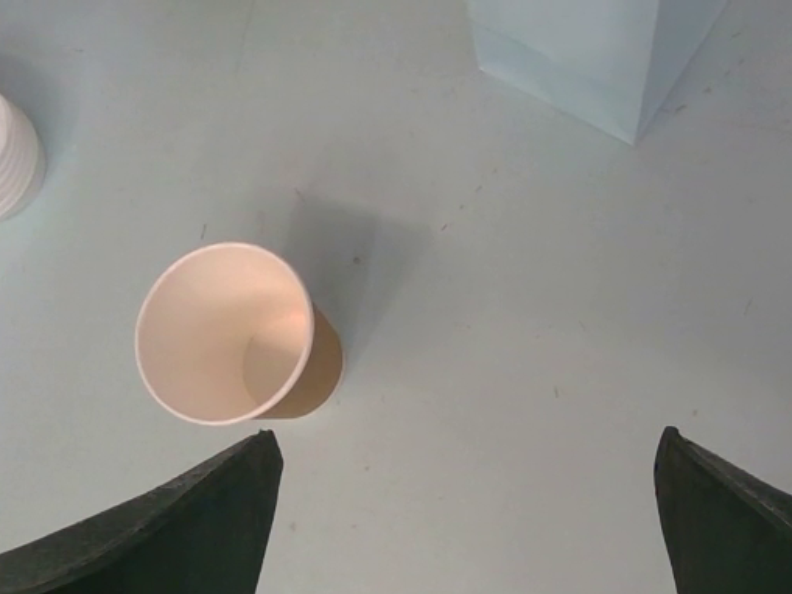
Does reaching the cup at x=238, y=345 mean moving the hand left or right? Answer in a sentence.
Relative to the end effector, the cup at x=238, y=345 falls on the left.
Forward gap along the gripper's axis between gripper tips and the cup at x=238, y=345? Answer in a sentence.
For the fingertips to be even with the cup at x=238, y=345, the arm must advance 0.183 m.
